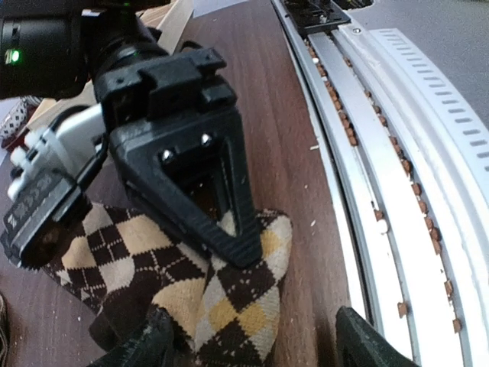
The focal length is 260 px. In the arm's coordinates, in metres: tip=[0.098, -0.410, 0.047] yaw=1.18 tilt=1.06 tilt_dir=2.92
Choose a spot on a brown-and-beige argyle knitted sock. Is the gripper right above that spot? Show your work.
Brown-and-beige argyle knitted sock: at (123, 265)
Spot straight below the gripper: (259, 323)
Error right in the image ≈ -0.099 m
Error up in the image ≈ 0.036 m
Image right, in the arm's axes = (cos(yaw), sin(yaw)) = (cos(1.18), sin(1.18)) = (0.381, 0.925)
Image up, in the arm's axes = (-sin(yaw), cos(yaw)) = (-0.925, 0.381)
Move = error right × image right + error up × image up = -0.099 × (0.381, 0.925) + 0.036 × (-0.925, 0.381) = (-0.071, -0.078) m
Goal = tip + move = (0.098, -0.410) + (-0.071, -0.078) = (0.027, -0.488) m
Distance to move = √((-0.071)² + (-0.078)²) = 0.105 m
Lined up (within 0.02 m)? 0.105 ≥ 0.02, so no
